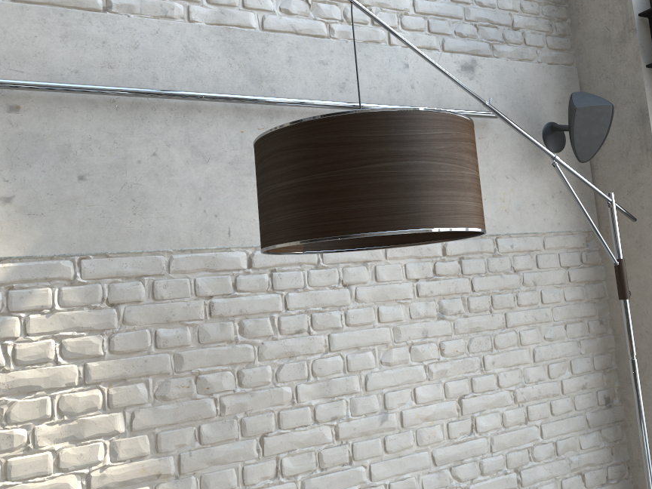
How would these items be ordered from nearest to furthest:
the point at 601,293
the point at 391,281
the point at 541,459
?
the point at 391,281, the point at 541,459, the point at 601,293

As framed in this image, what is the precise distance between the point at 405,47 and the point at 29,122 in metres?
1.46

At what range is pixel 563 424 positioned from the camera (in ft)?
9.34

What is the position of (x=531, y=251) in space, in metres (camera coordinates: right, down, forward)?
(0.89, 0.03, 2.87)

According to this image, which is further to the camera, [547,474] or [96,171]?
[547,474]

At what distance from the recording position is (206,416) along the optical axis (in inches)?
85.2

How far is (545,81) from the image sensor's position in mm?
3014

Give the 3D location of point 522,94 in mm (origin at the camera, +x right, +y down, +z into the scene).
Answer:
(881, -670, 2940)

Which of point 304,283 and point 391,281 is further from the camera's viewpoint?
point 391,281

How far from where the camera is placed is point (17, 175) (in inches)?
77.7

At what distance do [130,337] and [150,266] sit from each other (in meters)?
0.23

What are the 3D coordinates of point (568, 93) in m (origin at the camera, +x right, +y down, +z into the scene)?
(1.14, -0.71, 3.08)

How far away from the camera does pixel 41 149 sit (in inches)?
79.1

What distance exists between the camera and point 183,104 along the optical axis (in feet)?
7.29

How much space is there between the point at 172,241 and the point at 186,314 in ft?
0.78

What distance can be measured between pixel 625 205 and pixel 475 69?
0.91m

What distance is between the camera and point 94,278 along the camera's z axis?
2.05 m

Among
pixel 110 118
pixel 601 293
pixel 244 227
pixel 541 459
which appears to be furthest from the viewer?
pixel 601 293

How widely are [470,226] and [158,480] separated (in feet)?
4.18

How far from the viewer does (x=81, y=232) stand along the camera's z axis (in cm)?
204

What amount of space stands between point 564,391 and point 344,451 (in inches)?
42.2

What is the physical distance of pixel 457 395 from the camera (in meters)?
2.62

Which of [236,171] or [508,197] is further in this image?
[508,197]
